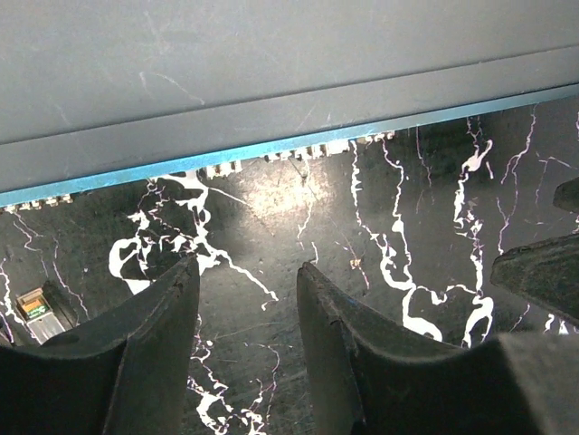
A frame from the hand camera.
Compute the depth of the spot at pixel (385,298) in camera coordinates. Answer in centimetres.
23.9
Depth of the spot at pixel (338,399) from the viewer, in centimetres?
7.9
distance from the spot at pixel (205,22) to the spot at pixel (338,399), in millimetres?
121
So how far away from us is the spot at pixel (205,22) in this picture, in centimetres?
13.1
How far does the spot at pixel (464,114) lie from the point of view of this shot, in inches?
6.8
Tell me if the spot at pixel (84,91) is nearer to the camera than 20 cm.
Yes
